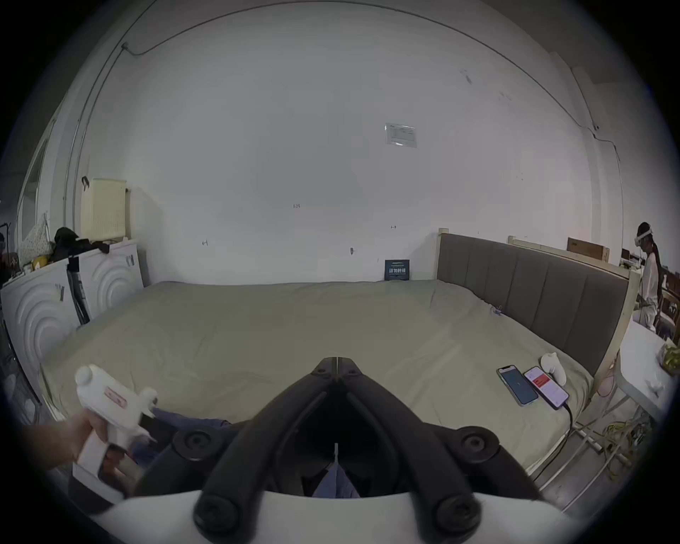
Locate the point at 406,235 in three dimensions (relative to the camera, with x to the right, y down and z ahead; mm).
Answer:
(436, -241, 1256)

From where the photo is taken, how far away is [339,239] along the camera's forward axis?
122.1 cm

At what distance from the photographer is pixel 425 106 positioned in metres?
1.033

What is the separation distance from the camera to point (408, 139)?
109.9cm

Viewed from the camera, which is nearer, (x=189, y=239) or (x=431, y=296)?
(x=431, y=296)

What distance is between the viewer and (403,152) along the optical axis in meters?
1.121

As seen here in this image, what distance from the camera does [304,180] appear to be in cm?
111.3

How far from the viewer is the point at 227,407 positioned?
317 mm

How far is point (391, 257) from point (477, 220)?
2.533ft

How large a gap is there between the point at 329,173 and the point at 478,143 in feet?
4.023

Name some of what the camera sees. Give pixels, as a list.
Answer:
- white controller (554, 366)
- grey headboard (534, 295)

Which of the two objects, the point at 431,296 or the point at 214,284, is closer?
the point at 431,296

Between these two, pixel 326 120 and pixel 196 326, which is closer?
pixel 196 326

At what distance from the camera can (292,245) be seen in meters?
1.197

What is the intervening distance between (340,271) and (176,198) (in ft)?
4.152

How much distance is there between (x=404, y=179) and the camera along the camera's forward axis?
116.5cm

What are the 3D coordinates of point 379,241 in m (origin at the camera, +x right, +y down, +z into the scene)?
(0.252, -0.195, 1.249)

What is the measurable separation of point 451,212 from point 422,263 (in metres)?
0.429
